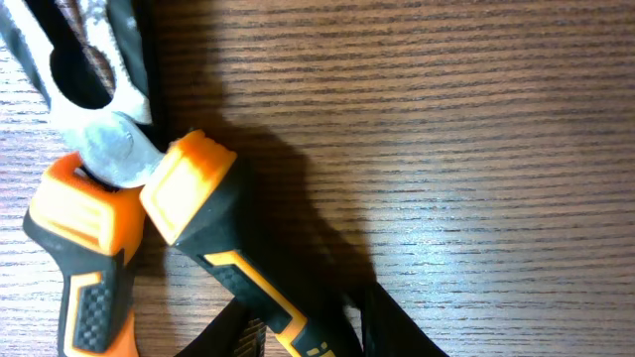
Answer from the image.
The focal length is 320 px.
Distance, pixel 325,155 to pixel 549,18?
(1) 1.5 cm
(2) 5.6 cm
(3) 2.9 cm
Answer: 2
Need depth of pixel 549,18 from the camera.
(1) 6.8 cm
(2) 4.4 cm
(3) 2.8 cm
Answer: 1
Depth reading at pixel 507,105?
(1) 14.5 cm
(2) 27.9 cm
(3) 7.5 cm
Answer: 3
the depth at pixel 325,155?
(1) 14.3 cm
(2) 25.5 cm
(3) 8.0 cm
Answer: 3
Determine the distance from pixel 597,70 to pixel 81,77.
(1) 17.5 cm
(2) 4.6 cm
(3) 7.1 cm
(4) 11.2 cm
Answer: 4
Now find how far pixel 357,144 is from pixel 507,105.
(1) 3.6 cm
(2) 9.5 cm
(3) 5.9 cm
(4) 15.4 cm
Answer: 1
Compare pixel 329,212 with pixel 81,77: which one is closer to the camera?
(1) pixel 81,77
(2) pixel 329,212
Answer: 1
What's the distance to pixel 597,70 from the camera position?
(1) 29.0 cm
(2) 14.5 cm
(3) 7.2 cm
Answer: 3
